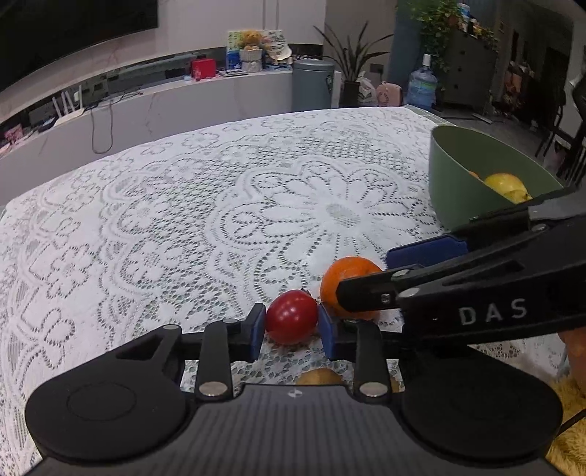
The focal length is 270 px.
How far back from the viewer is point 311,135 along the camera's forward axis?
1.357 ft

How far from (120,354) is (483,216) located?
193 millimetres

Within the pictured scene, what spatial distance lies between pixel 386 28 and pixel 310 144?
7.790 ft

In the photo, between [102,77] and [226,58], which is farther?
[226,58]

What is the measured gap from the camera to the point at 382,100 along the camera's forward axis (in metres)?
2.02

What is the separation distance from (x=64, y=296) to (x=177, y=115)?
1499 millimetres

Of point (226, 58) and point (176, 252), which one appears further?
point (226, 58)

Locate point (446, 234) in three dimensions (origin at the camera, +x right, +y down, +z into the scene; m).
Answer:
(0.088, -0.006, 0.142)

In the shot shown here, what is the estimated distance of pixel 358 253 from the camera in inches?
8.97

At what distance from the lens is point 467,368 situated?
0.193 feet

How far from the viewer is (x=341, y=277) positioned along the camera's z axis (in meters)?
0.16

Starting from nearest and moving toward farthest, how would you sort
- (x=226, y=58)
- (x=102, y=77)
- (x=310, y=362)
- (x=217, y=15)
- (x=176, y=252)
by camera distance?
(x=310, y=362) → (x=176, y=252) → (x=102, y=77) → (x=217, y=15) → (x=226, y=58)

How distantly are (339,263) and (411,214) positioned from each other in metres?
0.15

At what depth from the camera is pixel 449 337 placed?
0.243 feet

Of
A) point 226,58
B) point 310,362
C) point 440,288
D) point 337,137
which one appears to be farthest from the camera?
point 226,58

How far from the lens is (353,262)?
16.8 cm

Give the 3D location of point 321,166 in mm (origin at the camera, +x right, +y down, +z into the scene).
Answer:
(35, -100, 337)

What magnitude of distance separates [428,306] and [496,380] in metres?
0.03

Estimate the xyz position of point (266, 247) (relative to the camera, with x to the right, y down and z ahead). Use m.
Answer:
(-0.023, 0.003, 0.227)

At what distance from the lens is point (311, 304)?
0.15 metres

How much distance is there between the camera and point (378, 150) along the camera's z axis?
38.4cm

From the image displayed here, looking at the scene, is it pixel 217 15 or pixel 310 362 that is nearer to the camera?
pixel 310 362

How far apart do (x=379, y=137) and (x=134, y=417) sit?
47.9cm
